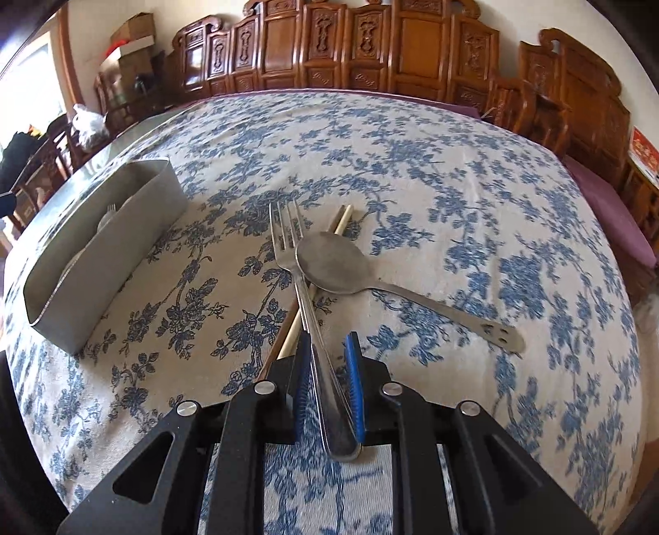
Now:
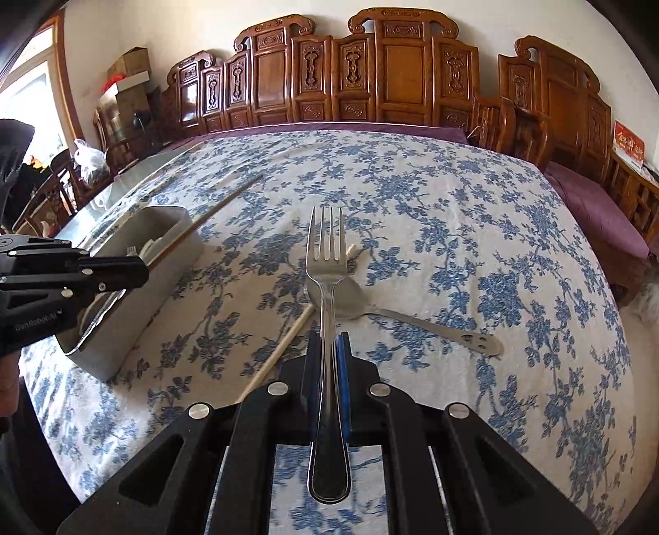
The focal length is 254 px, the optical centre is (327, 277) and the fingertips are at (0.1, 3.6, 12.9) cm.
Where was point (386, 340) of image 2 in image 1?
[391, 323]
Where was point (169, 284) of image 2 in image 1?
[146, 245]
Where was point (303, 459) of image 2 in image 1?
[290, 458]
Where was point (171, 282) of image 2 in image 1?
[149, 242]
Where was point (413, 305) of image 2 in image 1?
[426, 283]
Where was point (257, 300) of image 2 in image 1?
[239, 265]
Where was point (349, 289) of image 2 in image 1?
[350, 257]
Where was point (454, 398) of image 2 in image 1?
[467, 397]
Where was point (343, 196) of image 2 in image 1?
[349, 155]
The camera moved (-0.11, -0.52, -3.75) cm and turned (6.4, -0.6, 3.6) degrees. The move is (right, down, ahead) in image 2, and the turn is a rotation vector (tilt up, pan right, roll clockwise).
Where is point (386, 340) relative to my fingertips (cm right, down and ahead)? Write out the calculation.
In image 1: (391, 323)
Lens distortion: small
Without the rotation = (391, 323) rotated by (-6.4, 0.6, -3.6) degrees = (399, 349)
Shift in x = 399 - 386 = 13 px
Pixels from centre = 399 - 327 = 72 px
Depth = (focal length * move right - pixels from centre * move ahead) / shift = (254 * (-0.11) - 72 * (-3.75)) / 13 = (-27.94 - (-270)) / 13 = 242.06 / 13 = 18.6 cm
Right of the camera = (x - centre x) * depth / focal length = (386 - 327) * 18.6 / 254 = 4.3 cm
Down from the camera = (y - centre y) * depth / focal length = (340 - 277) * 18.6 / 254 = 4.6 cm
From the fingertips = (right, down, depth) - fingertips = (4.3, 4.6, 18.6) - (0.1, 3.6, 12.9) = (4.2, 1.0, 5.7) cm
If I closed now, would that point be between the fingertips? no
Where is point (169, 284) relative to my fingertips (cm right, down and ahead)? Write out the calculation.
In image 1: (146, 245)
Lens distortion: too large to triangulate
Estimated depth ≈ 22.9 cm
Right of the camera ≈ -16.7 cm
Down from the camera ≈ 0.7 cm
From the fingertips = (right, down, depth) - fingertips = (-16.7, 0.7, 22.9) - (0.1, 3.6, 12.9) = (-16.8, -2.9, 10.0) cm
If I closed now, would that point be between the fingertips? no
